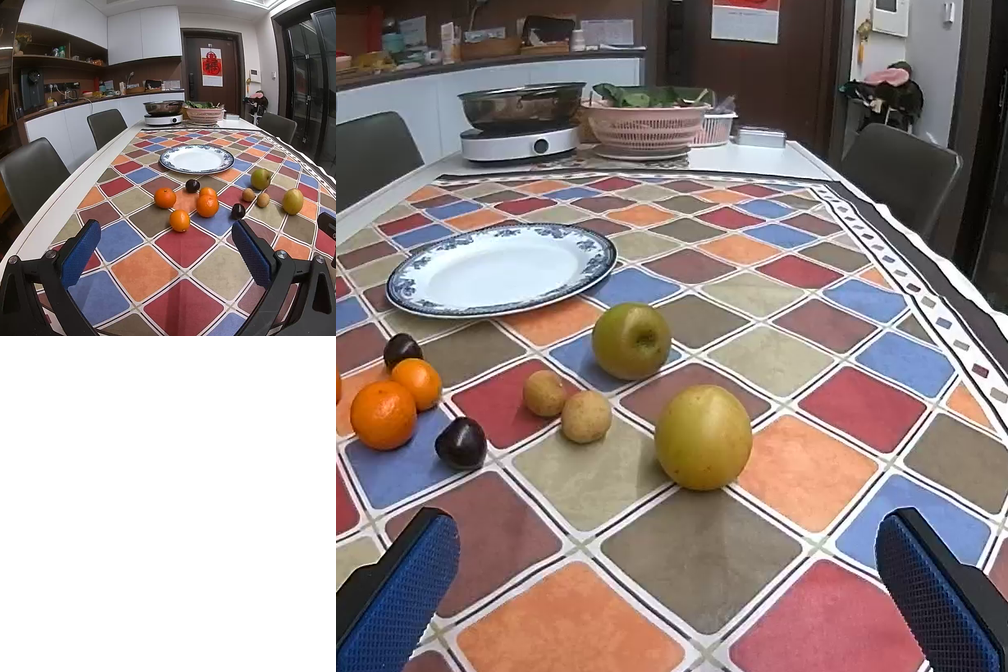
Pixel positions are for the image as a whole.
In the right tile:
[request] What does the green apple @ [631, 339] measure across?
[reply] The green apple @ [631, 339] measures 4.9 cm across.
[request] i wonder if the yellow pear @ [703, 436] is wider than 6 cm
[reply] no
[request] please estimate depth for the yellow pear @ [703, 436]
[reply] Looking through the camera, the yellow pear @ [703, 436] is about 22.5 cm away.
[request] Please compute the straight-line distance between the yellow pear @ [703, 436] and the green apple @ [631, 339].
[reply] The green apple @ [631, 339] lies at a distance from the yellow pear @ [703, 436] of about 9.2 cm.
